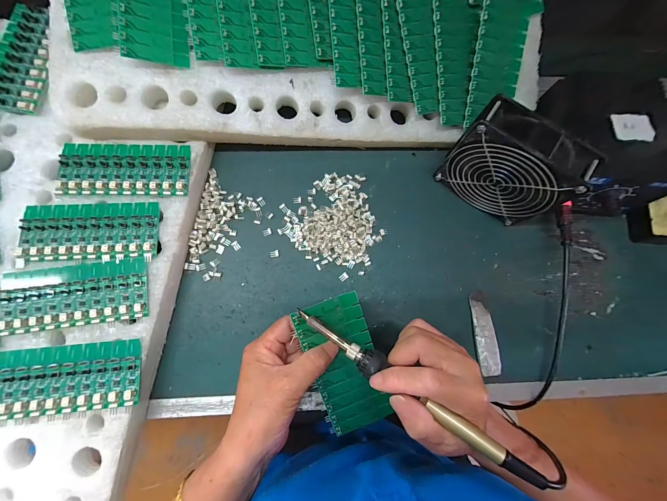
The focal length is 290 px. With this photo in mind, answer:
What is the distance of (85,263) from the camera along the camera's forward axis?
11.94 inches

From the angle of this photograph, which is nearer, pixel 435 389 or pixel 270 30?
pixel 435 389

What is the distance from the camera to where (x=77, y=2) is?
29.8cm

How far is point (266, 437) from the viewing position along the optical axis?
8.68 inches

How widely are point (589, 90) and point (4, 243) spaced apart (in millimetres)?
648

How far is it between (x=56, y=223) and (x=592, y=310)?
0.628 metres

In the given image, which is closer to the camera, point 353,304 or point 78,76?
point 353,304

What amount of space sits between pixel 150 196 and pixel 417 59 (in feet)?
1.115

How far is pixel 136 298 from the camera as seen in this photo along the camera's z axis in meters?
0.301

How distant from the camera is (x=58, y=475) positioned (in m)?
0.272

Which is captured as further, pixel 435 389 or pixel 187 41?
pixel 187 41

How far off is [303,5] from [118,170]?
0.902ft

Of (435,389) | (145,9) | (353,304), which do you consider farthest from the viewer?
(145,9)

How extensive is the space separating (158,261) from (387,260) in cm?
26.0

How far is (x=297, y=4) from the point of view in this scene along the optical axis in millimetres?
317

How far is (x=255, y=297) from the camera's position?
345mm

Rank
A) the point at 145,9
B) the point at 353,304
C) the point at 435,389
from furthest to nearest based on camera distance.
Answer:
the point at 145,9
the point at 353,304
the point at 435,389

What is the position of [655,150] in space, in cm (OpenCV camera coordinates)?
(33.9, -10.5, 30.5)

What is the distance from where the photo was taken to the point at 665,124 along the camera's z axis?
315 millimetres

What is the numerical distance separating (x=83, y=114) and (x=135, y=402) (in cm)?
29.6

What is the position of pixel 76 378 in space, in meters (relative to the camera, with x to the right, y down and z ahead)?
(-0.250, 0.124, 0.282)

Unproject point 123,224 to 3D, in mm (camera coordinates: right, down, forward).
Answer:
(-228, -28, 314)

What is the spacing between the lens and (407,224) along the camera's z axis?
370 mm
